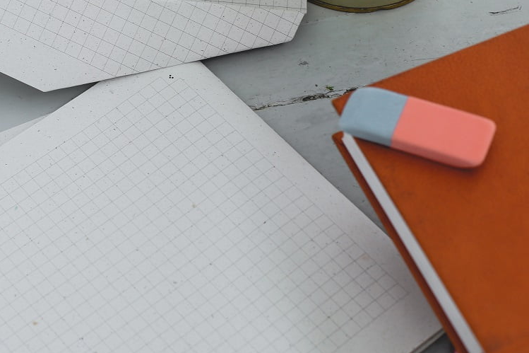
From where the camera sits, does the eraser lie nearer than the point at <136, 141>? (Y/N)
Answer:
Y.
Where along the depth axis is the point at <222, 73>, counting from the camera? No need to be exact.
Answer:
Approximately 60 centimeters.
What depth would a depth sensor at the camera report for the point at <114, 351>? No need to be exact.
Answer:
Approximately 52 centimeters.
What is the distance between the camera and the point at <147, 197>? No need to be exact.
Answer:
Approximately 56 centimeters.
how far the eraser seen at <418, 126> from the point at <114, 351>
No need to be exact.
Answer:
Approximately 15 centimeters.
Length of the straight line joining the point at <147, 197> and the point at <222, 73>? No need to be exact.
Answer:
Approximately 8 centimeters.
